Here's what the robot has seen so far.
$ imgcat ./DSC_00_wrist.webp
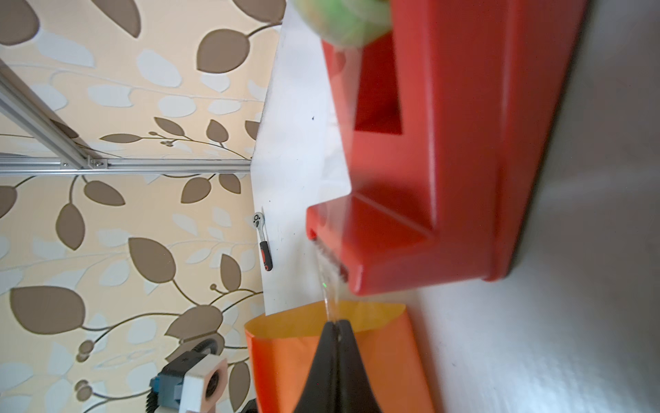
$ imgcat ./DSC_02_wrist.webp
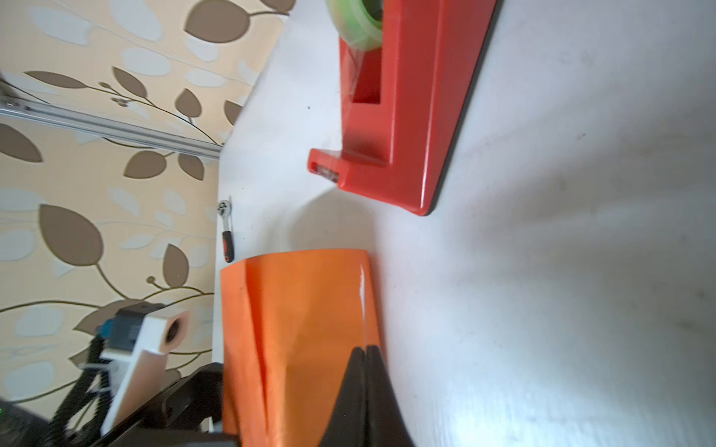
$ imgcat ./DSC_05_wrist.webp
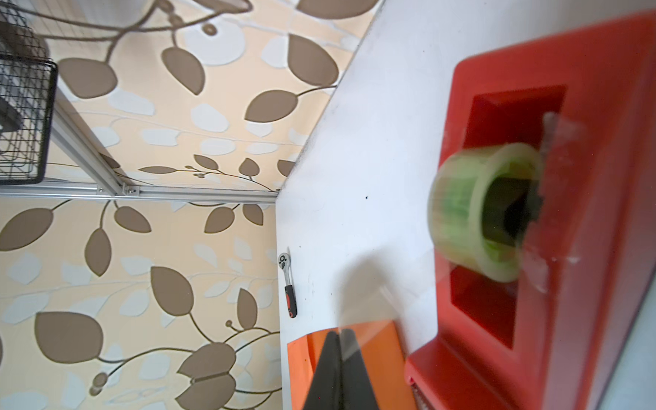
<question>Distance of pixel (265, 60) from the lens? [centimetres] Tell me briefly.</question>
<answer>In camera coordinates, pixel (265, 60) has a depth of 36.8 centimeters.</answer>
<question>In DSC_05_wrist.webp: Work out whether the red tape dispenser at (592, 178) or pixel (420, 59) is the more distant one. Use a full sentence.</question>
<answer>Comparing how far the red tape dispenser at (592, 178) and pixel (420, 59) are from the camera, the farther is pixel (420, 59).</answer>
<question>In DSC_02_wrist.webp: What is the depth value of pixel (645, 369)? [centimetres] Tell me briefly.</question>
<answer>The camera is separated from pixel (645, 369) by 8.8 centimeters.</answer>
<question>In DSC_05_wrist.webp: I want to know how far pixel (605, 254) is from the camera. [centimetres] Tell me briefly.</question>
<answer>From the lens, pixel (605, 254) is about 7.2 centimeters away.</answer>
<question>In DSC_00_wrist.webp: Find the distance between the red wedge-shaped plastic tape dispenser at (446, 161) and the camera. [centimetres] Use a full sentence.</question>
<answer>The camera is separated from the red wedge-shaped plastic tape dispenser at (446, 161) by 6.0 centimeters.</answer>
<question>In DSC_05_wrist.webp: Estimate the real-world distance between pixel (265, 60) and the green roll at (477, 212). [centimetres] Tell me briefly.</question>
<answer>Pixel (265, 60) and the green roll at (477, 212) are 38.0 centimeters apart.</answer>
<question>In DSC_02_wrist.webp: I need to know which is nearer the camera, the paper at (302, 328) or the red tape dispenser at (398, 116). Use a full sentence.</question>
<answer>Between the red tape dispenser at (398, 116) and the paper at (302, 328), the nearer to the camera turns out to be the red tape dispenser.</answer>
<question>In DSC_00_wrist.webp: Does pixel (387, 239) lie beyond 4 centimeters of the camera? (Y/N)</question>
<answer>Y.</answer>
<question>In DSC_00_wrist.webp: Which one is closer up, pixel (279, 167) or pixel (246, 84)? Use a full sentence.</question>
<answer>In the comparison between pixel (279, 167) and pixel (246, 84), the closer to the camera is pixel (279, 167).</answer>
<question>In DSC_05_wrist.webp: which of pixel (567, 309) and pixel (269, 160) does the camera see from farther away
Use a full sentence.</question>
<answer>Ranking pixel (567, 309) and pixel (269, 160) by depth, the farther comes out as pixel (269, 160).</answer>
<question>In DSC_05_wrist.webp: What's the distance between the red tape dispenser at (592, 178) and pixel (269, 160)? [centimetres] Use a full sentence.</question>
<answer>The straight-line distance between the red tape dispenser at (592, 178) and pixel (269, 160) is 63.3 centimeters.</answer>
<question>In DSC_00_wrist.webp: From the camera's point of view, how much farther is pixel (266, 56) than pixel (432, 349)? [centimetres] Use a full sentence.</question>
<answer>Pixel (266, 56) sits deeper in the scene than pixel (432, 349), by 30.1 centimeters.</answer>
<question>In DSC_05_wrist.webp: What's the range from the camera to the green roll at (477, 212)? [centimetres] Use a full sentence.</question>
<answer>The distance from the camera to the green roll at (477, 212) is 7.7 centimeters.</answer>
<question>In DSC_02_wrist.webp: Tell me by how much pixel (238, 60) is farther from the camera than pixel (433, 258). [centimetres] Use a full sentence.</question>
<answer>Along the viewing axis, pixel (238, 60) lies beyond pixel (433, 258) by 33.8 centimeters.</answer>
